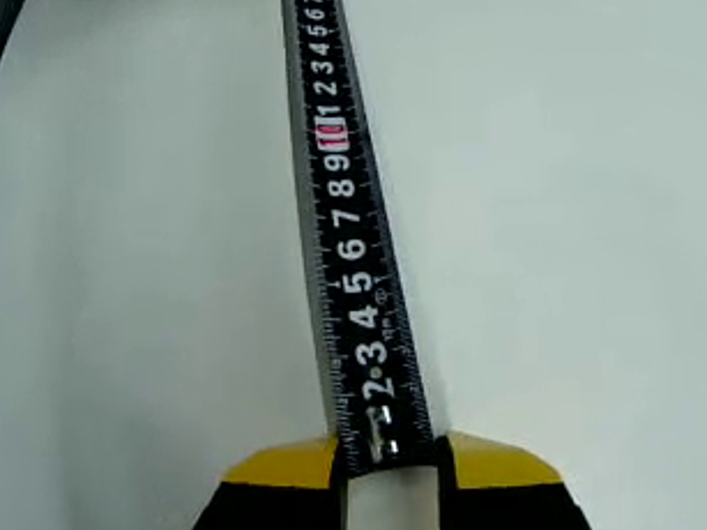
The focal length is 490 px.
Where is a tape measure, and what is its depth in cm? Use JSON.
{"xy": [362, 323], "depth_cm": 12.6}
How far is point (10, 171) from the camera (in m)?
0.171
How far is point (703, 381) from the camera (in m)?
0.127
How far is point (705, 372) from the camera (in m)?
0.128
